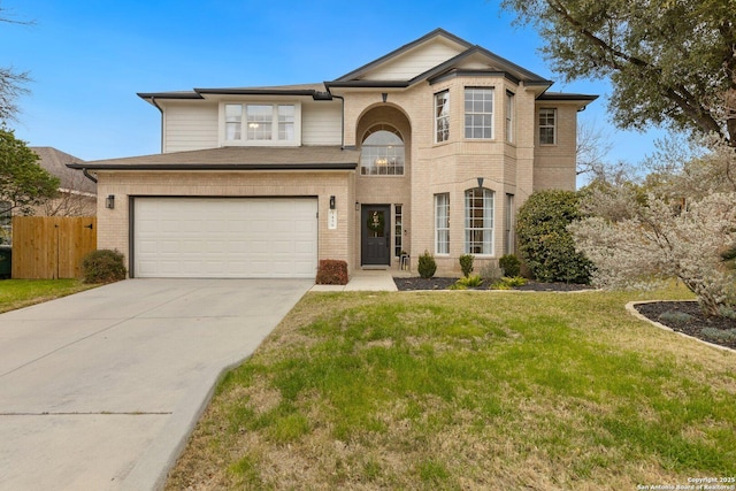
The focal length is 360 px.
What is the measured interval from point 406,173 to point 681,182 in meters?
8.82

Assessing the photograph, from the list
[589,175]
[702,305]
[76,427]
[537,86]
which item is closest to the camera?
[76,427]

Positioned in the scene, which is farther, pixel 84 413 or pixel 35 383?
pixel 35 383

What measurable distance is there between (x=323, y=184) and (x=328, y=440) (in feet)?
28.8

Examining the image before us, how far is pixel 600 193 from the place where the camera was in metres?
6.45

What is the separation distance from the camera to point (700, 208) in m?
5.36

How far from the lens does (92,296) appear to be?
8406mm

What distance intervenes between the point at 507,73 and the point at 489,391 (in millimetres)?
11417

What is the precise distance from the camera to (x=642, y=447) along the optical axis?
8.55 ft

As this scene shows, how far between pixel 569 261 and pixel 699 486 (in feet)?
29.9

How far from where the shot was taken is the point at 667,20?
8211 millimetres

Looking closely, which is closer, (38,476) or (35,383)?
(38,476)

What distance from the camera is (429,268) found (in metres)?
11.6

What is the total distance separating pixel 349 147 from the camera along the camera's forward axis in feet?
42.9

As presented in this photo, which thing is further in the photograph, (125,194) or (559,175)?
(559,175)

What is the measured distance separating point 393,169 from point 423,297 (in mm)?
7447

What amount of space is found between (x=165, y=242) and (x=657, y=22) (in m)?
13.8

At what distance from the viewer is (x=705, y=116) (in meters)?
9.57

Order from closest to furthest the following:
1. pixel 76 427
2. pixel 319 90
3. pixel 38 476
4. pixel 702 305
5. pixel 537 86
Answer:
pixel 38 476 < pixel 76 427 < pixel 702 305 < pixel 537 86 < pixel 319 90

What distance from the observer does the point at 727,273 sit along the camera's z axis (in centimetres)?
552

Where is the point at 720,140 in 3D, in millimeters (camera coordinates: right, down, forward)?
(5937, -1763, 6141)

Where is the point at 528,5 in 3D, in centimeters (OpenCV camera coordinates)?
(423, -634, 961)

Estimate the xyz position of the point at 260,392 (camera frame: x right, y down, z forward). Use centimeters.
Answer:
(-103, 141, 348)
